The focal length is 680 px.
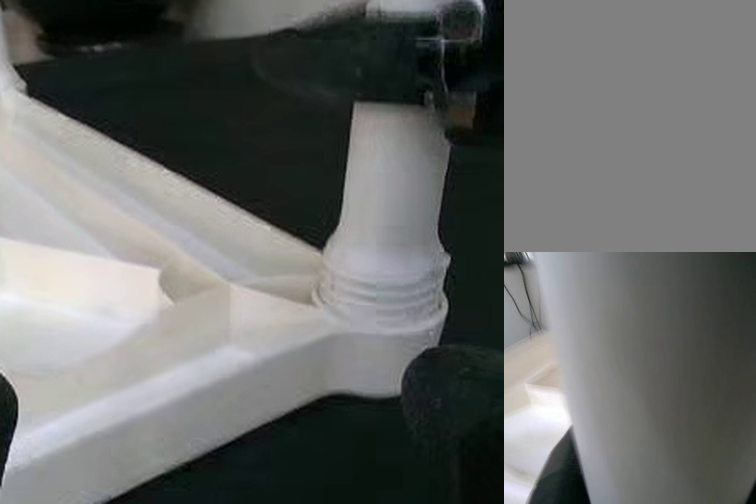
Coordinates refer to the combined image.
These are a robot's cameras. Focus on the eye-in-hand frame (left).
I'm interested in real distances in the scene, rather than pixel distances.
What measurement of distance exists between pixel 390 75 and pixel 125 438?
164mm

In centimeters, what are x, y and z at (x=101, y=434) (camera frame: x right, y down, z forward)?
(-5.6, 6.9, 24.6)

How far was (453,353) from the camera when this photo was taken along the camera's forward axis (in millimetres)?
99

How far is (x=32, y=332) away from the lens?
318mm

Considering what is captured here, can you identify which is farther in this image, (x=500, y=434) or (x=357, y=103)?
(x=357, y=103)

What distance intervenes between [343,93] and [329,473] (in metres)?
0.14

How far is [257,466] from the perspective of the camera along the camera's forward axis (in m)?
0.27

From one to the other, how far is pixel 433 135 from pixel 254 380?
0.12m

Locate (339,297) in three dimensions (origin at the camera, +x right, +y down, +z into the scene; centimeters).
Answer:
(3.7, 2.0, 30.0)

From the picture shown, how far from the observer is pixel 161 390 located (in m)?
0.26

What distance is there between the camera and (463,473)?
0.288 ft

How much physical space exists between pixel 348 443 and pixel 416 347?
2.05 inches

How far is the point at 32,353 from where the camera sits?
0.996 ft

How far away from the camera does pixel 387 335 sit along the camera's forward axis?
0.969ft

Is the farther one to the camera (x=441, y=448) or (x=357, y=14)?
(x=357, y=14)

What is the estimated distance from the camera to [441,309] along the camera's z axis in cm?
30.7

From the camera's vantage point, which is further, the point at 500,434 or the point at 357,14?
the point at 357,14
